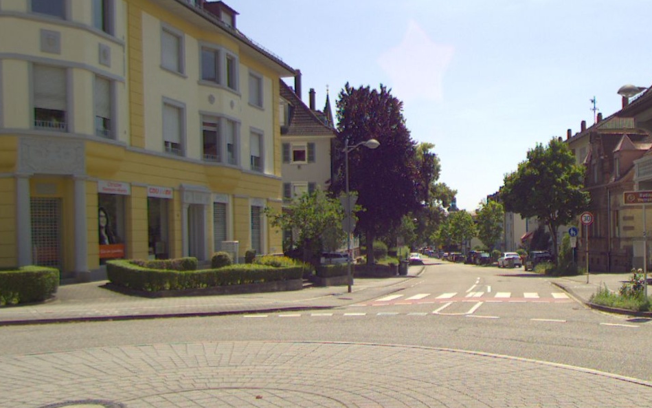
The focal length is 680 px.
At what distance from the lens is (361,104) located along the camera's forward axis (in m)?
50.8

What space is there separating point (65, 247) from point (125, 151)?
453cm

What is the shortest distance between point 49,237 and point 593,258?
113 feet

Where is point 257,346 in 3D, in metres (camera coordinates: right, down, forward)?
(-0.95, 1.95, 9.79)

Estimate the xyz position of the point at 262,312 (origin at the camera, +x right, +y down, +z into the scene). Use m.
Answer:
(-1.40, 2.37, 15.64)

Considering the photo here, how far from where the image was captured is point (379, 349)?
9.53m

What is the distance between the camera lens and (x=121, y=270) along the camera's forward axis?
21.3 m

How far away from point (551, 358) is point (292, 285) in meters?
18.4

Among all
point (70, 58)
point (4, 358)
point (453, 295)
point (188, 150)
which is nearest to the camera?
point (4, 358)

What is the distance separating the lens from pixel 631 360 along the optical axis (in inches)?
340

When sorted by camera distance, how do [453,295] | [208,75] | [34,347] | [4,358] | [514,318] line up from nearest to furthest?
[4,358] → [34,347] → [514,318] → [453,295] → [208,75]

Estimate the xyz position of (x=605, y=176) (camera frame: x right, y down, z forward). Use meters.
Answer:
(18.39, -1.78, 42.59)

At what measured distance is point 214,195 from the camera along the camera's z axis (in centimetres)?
3365

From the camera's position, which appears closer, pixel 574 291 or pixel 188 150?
pixel 574 291

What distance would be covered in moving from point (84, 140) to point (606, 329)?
1836cm

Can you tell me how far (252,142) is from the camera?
125 ft

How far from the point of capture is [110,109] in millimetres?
25419

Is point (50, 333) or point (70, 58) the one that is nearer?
point (50, 333)

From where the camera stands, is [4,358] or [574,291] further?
[574,291]

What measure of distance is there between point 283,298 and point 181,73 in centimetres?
1475

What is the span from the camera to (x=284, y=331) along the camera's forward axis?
39.1 ft

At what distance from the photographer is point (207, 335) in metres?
11.5

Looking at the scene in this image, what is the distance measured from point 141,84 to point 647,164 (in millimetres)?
23567
